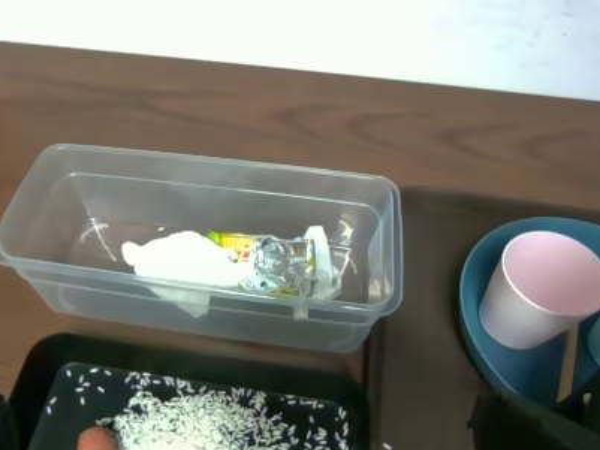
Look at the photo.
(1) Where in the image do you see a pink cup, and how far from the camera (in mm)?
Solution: <545, 289>, 369 millimeters
